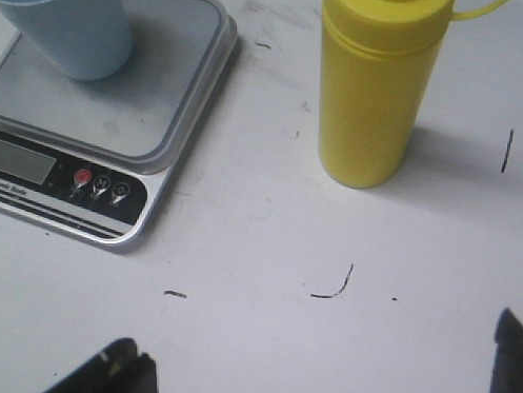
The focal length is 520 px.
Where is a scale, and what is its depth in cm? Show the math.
Location: (78, 157)
Edge pixels: (4, 54), (184, 144)
Size in the image = √((184 - 4)² + (144 - 54)²) = 201 px
True size ≈ 14.7 cm
Distance = focal length × true size / size in the image = 520 × 14.7 / 201 = 38.0 cm
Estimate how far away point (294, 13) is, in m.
0.436
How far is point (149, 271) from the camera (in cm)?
35.7
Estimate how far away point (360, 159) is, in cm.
34.2
